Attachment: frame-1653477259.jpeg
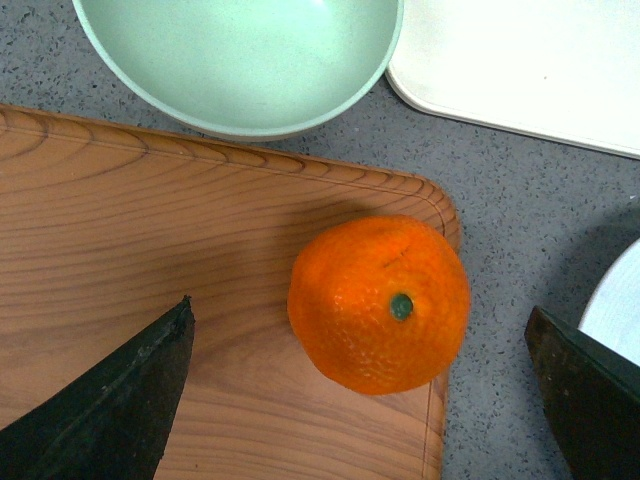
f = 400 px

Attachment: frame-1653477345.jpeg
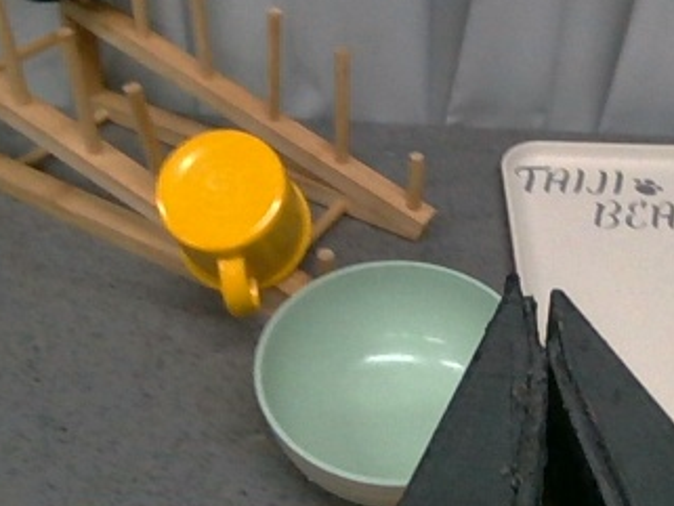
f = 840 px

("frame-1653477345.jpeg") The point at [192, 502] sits 422mm from the camera.
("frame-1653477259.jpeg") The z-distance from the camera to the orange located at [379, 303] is 135mm.
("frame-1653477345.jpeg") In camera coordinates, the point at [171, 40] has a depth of 648mm.
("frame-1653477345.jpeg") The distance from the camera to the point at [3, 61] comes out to 565mm.
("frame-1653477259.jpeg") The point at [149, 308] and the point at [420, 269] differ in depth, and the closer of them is the point at [420, 269].
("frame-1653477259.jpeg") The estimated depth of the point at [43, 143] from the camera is 182mm.
